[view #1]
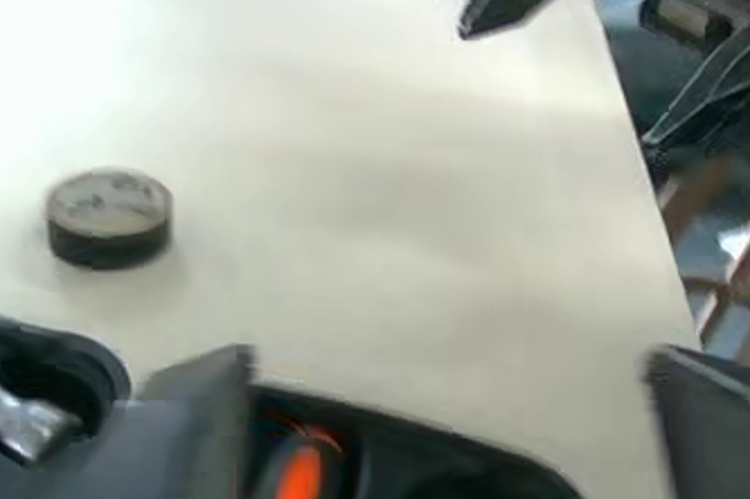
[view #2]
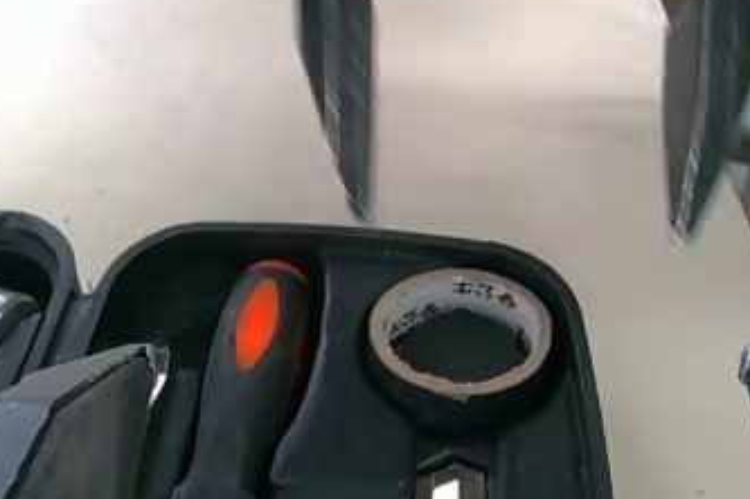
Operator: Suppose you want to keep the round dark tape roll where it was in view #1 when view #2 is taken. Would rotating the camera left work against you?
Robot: Yes
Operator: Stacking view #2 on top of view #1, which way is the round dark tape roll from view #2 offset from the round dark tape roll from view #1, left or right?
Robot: Right
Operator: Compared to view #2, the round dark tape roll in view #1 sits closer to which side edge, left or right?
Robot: Left
